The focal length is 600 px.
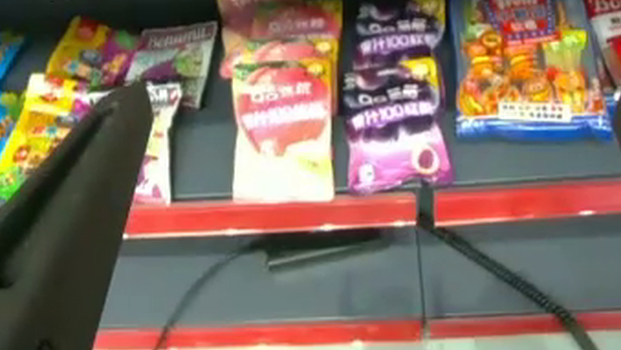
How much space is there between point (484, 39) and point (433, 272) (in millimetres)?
439

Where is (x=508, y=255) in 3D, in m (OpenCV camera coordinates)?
(0.318, 0.129, 0.962)

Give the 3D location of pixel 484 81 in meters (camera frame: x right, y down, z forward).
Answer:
(0.186, -0.099, 0.630)

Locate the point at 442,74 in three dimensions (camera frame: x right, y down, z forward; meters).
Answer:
(0.150, -0.113, 0.669)

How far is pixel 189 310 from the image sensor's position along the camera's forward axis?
39.17 inches

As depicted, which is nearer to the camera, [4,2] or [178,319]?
[4,2]

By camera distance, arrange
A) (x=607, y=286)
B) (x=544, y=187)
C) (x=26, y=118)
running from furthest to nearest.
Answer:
(x=607, y=286) > (x=26, y=118) > (x=544, y=187)

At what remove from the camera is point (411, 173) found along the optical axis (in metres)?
0.615

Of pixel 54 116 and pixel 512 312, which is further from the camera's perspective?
pixel 512 312

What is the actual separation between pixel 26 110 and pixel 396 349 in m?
0.664

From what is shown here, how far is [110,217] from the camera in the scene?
0.350 ft

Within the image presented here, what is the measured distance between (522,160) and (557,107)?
2.58 inches

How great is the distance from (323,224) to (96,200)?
0.564 metres

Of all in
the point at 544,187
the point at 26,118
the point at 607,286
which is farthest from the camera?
the point at 607,286

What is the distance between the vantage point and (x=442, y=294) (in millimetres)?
951

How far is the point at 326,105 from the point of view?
2.117 ft

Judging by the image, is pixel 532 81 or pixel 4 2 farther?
pixel 4 2

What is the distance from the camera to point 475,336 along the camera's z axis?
37.91 inches

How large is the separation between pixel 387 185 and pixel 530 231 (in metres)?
0.462

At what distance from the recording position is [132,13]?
31.27 inches

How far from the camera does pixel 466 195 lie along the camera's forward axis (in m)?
0.615

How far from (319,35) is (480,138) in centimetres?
22.4

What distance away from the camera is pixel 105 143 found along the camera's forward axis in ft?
0.347
